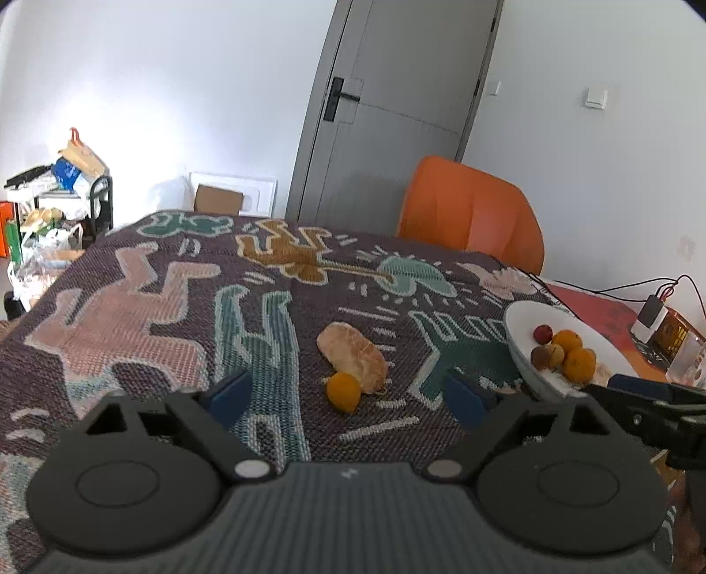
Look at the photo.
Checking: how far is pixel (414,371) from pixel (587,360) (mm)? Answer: 199 millimetres.
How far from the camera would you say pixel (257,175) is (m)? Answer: 1.539 metres.
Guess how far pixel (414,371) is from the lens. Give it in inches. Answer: 10.3 inches.
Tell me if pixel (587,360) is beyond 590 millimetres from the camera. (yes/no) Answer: No.
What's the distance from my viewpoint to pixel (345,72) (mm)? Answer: 1333 millimetres.
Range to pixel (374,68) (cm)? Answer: 134.5 centimetres.
